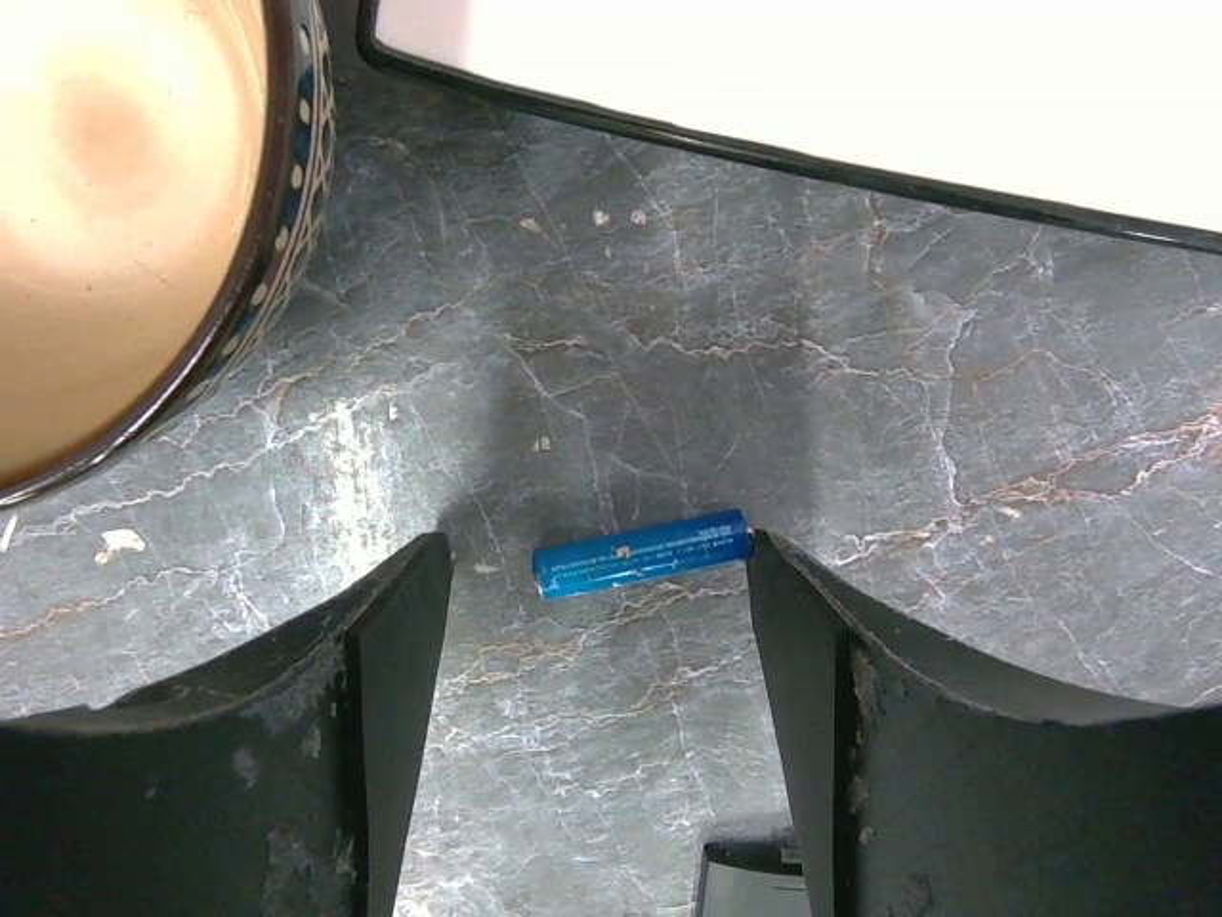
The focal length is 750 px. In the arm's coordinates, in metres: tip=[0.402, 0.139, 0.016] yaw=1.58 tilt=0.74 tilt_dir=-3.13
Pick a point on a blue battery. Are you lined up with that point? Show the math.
Blue battery: pixel (625, 558)
Going straight down, the gripper lands at: (596, 551)
Offset right in the image ≈ 0.005 m
Offset up in the image ≈ -0.001 m
Image right, in the arm's axes = (cos(yaw), sin(yaw)) = (cos(1.58), sin(1.58)) = (-0.009, 1.000)
Image up, in the arm's axes = (-sin(yaw), cos(yaw)) = (-1.000, -0.009)
Move = offset right × image right + offset up × image up = 0.005 × (-0.009, 1.000) + (-0.001) × (-1.000, -0.009) = (0.001, 0.005) m
Target = tip + move = (0.402, 0.139) + (0.001, 0.005) = (0.403, 0.144) m
Length of the move = √(0.001² + 0.005²) = 0.005 m
Lined up (within 0.02 m)? 0.005 < 0.02, so yes
